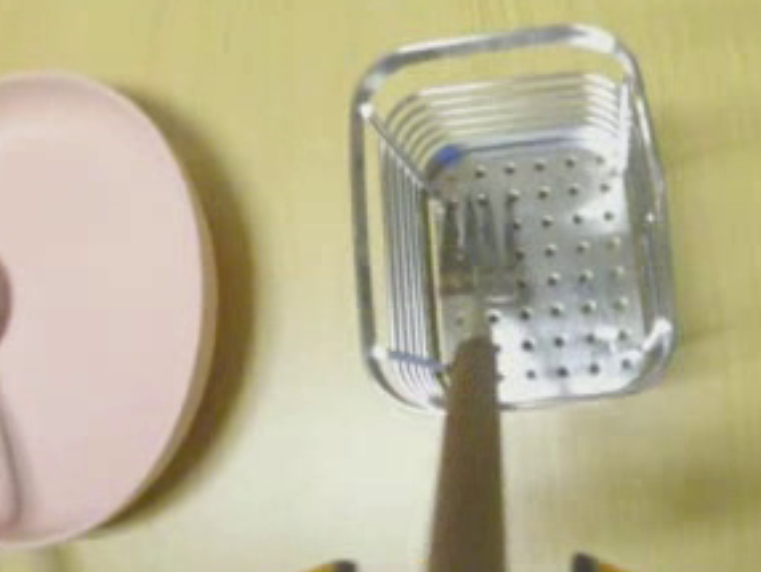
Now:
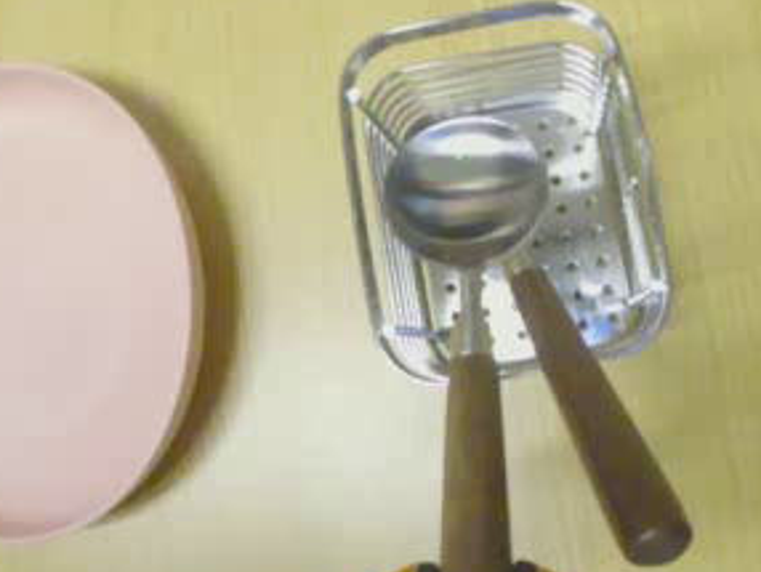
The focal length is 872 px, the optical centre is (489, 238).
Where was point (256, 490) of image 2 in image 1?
[254, 511]
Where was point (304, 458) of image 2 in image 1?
[303, 482]
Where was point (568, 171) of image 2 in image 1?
[592, 211]
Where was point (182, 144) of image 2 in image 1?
[208, 163]
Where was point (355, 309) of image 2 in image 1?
[354, 332]
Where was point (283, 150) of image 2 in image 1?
[310, 175]
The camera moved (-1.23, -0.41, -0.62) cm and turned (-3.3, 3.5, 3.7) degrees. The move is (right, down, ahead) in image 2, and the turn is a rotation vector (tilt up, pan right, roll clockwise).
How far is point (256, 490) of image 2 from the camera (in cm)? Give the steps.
In image 1: (254, 511)
Lens distortion: too large to triangulate
Depth ≈ 31.6 cm
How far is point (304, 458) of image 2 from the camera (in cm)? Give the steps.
In image 1: (303, 482)
Lens distortion: too large to triangulate
Depth ≈ 31.7 cm
